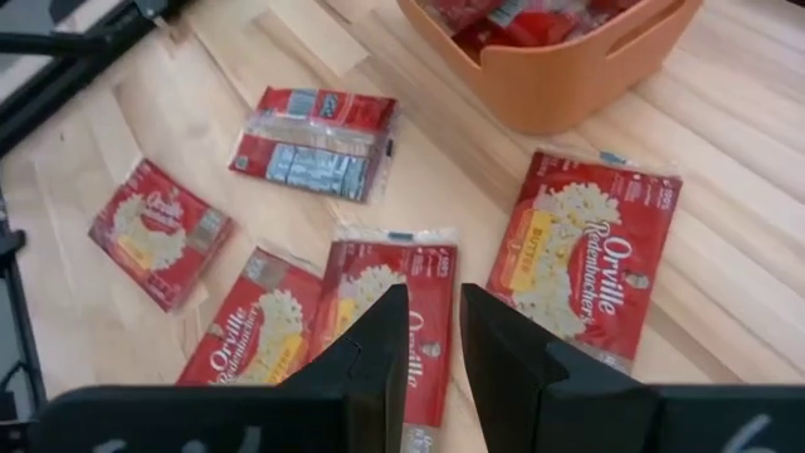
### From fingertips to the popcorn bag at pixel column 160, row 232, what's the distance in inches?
15.5

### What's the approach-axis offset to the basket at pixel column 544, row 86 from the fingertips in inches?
7.3

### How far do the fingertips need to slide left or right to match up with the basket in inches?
right by 3.3

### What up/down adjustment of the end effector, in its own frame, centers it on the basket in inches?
up by 2.0

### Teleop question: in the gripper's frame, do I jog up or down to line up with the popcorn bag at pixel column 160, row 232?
down

